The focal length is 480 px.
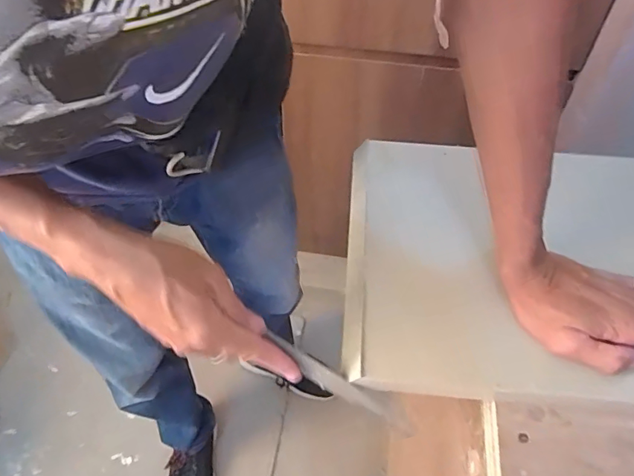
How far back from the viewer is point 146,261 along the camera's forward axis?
312 mm

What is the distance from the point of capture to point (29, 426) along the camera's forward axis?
3.611ft

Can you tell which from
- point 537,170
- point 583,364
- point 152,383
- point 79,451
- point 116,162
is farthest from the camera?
point 79,451

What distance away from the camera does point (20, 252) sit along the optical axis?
0.527 m

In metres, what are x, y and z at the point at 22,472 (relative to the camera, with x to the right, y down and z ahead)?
(-0.647, 0.518, 1.027)

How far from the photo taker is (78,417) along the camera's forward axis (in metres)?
1.129

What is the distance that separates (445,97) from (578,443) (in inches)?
32.18

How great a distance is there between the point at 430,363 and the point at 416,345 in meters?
0.019

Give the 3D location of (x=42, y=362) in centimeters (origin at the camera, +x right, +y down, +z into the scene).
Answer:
(-70.2, 32.0, 120.3)

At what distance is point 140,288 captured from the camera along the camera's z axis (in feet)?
1.022

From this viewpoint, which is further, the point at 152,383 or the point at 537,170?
the point at 152,383

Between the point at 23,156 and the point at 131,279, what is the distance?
0.100 meters

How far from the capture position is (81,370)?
1.199m

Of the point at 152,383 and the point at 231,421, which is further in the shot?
the point at 231,421

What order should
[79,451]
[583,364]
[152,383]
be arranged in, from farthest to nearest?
1. [79,451]
2. [152,383]
3. [583,364]

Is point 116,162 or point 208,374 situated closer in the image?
point 116,162

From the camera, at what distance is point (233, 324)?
343 mm

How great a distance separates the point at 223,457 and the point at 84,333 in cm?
58.4

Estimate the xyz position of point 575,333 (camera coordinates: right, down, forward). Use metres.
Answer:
(0.203, 0.076, 0.373)

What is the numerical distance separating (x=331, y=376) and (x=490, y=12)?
0.907ft

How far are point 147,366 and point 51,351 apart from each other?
0.688m

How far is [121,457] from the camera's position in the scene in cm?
105.4

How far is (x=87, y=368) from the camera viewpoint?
1204mm
